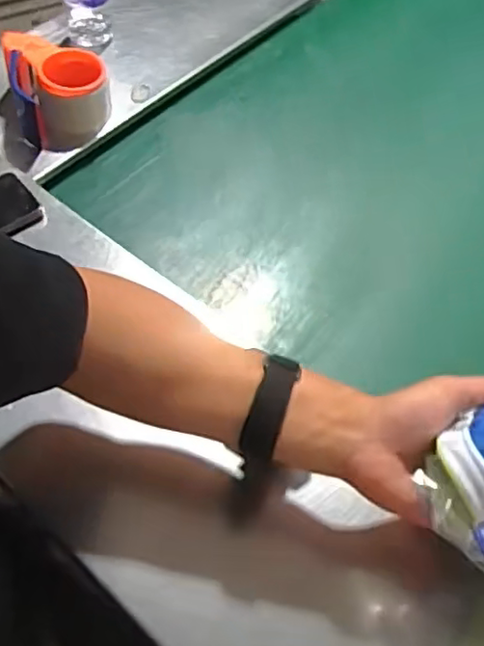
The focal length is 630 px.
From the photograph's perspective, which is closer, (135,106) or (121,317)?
(121,317)

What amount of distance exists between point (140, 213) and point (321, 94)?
348 millimetres

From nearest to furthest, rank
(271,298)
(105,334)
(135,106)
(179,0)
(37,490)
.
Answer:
1. (105,334)
2. (37,490)
3. (271,298)
4. (135,106)
5. (179,0)

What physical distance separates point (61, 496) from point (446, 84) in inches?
30.05

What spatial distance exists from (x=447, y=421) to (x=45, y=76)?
587 millimetres

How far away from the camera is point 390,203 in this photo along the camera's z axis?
2.648 feet

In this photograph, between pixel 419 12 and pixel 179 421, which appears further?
pixel 419 12

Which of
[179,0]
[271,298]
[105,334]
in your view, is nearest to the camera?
[105,334]

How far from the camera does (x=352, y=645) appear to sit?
1.578ft

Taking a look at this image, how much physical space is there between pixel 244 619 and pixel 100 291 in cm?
26.0

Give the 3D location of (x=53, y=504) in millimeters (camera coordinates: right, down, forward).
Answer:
(-178, 169, 603)

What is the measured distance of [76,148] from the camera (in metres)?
0.746

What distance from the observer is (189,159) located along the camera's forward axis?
0.789m

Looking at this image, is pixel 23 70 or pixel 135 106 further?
pixel 135 106

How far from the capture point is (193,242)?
0.708 m

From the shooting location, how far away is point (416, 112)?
2.944ft

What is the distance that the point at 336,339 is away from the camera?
66.3 centimetres

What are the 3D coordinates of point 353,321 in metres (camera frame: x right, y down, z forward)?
(0.116, -0.003, 0.681)

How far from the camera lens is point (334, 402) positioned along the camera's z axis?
1.505 feet

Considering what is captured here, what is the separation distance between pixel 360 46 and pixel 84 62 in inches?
17.20

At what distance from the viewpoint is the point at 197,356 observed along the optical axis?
0.452 metres

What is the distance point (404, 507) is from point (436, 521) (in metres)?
0.031

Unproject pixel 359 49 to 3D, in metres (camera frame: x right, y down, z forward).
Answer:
(0.178, -0.415, 0.943)
